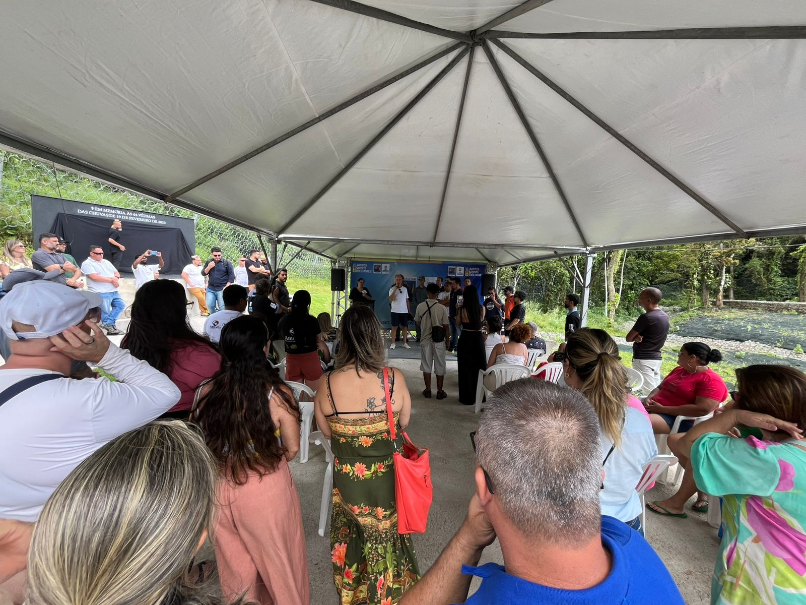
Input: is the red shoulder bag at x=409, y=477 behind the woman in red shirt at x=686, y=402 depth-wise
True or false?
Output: false
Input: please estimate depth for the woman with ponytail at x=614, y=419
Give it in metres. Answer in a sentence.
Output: It's 1.47 metres away.
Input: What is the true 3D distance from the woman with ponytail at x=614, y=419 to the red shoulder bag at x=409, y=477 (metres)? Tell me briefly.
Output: Approximately 0.86 metres.
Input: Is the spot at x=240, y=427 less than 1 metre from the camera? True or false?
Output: false
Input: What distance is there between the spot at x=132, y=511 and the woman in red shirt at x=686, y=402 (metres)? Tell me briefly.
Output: About 3.26 metres apart.
